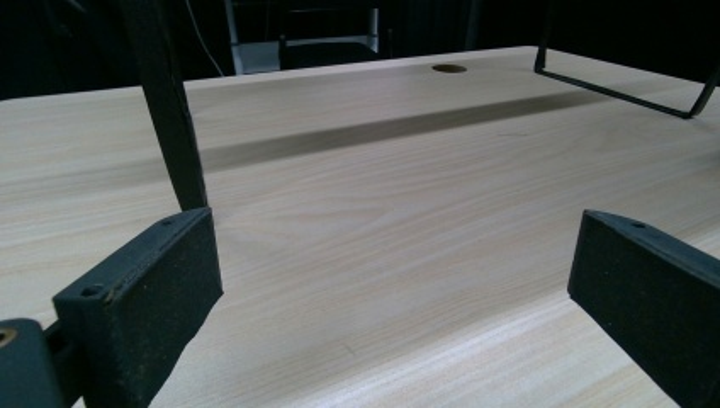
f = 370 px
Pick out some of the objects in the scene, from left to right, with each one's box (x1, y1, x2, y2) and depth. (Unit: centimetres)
- black metal frame: [119, 0, 209, 211]; 14.9 cm
- black metal frame: [533, 0, 720, 119]; 49.9 cm

